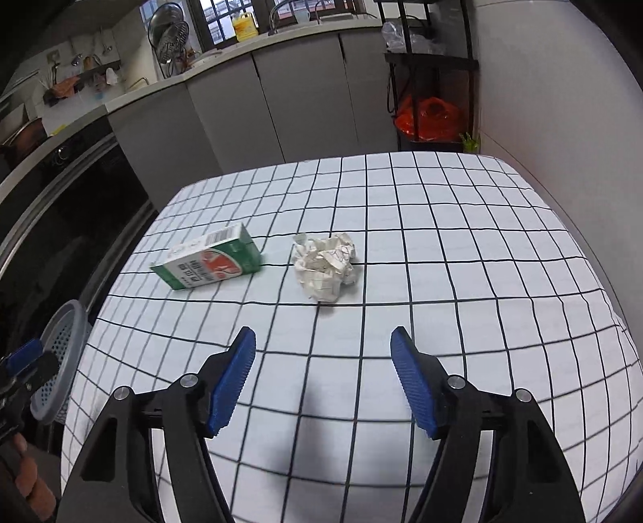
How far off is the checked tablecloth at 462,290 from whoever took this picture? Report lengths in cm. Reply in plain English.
The checked tablecloth at 462,290 has a depth from the camera of 19.2 cm.

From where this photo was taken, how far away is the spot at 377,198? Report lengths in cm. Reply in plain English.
The spot at 377,198 sits 30.0 cm from the camera.

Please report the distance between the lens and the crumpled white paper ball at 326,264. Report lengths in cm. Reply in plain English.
Seen from the camera, the crumpled white paper ball at 326,264 lies at a depth of 19.3 cm.

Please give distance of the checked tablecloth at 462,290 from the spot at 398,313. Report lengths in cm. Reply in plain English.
The distance of the checked tablecloth at 462,290 from the spot at 398,313 is about 6.4 cm.

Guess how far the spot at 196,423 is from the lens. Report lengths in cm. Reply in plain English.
The distance between the lens and the spot at 196,423 is 5.6 cm.

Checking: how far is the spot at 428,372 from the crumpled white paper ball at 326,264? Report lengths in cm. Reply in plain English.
Straight-line distance, the spot at 428,372 to the crumpled white paper ball at 326,264: 12.7 cm.

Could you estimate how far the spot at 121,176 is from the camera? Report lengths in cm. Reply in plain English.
The distance between the lens and the spot at 121,176 is 55.9 cm.

